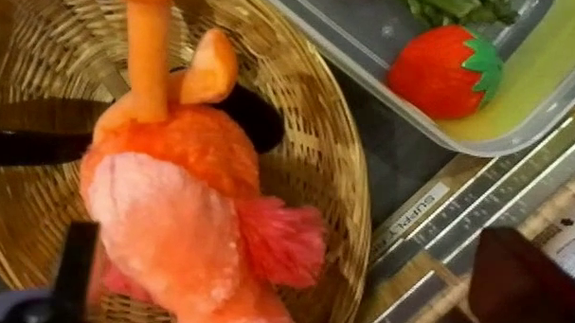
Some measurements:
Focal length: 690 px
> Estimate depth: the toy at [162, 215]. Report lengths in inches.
Close to 10.7 inches.
